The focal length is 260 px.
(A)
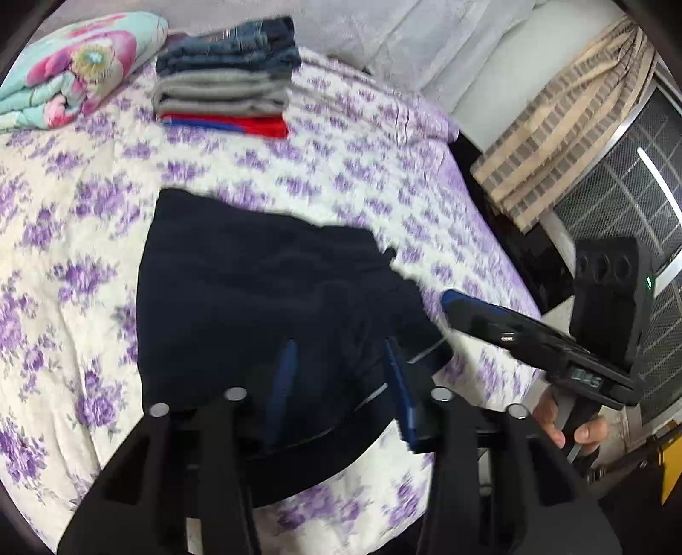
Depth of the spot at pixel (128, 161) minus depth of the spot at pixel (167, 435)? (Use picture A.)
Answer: The spot at pixel (128, 161) sits 15.2 cm further back.
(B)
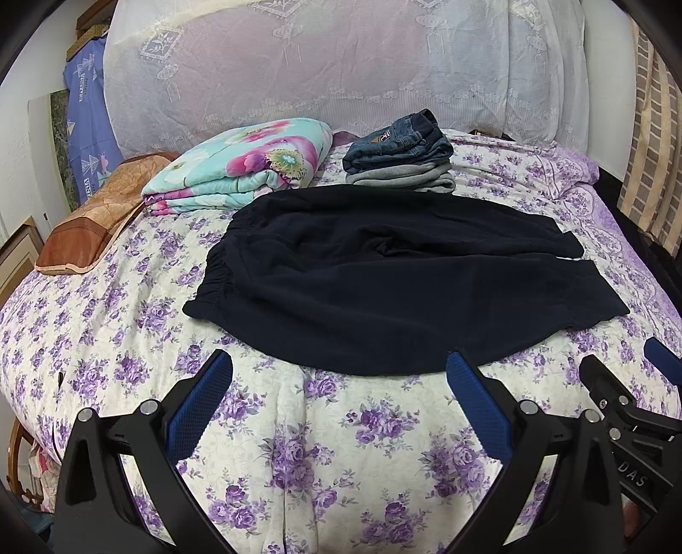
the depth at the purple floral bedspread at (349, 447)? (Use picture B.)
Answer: Close to 18.8 cm.
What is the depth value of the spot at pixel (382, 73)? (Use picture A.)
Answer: Looks like 60.4 cm.
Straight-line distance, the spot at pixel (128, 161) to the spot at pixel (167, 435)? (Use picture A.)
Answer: About 30.5 cm.
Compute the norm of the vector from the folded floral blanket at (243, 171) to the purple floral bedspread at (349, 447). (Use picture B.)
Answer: That's roughly 49.4 cm.
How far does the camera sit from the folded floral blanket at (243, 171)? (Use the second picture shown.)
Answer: Close to 46.5 cm.
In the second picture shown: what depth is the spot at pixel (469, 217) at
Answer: The camera is 45.3 cm from the spot at pixel (469, 217).
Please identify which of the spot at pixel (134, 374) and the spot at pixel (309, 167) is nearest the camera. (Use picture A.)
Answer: It's the spot at pixel (134, 374).
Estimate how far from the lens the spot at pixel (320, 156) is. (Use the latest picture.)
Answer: It's roughly 62.0 cm from the lens.
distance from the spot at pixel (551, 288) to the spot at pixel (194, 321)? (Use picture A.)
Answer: ~107.7 cm
